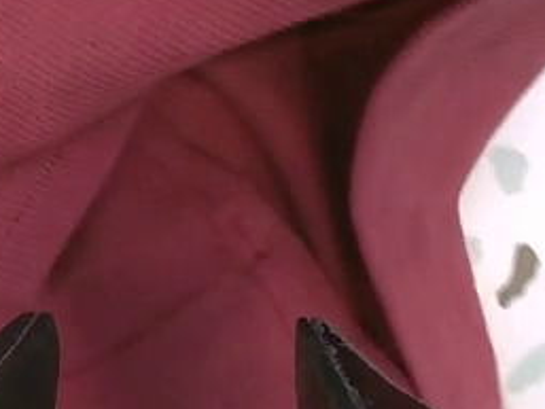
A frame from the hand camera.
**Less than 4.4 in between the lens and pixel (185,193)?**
No

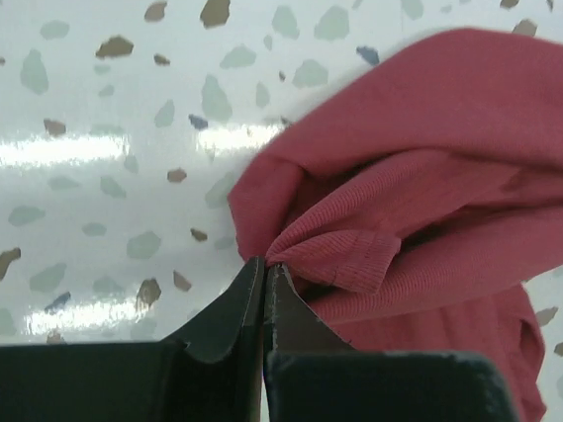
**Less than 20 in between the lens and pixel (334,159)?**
Yes

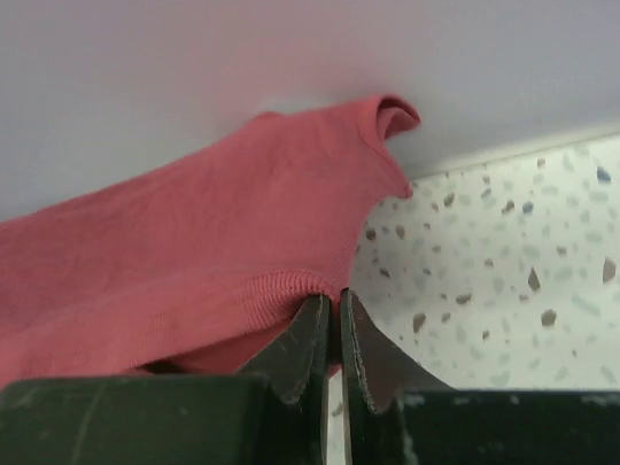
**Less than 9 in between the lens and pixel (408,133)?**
No

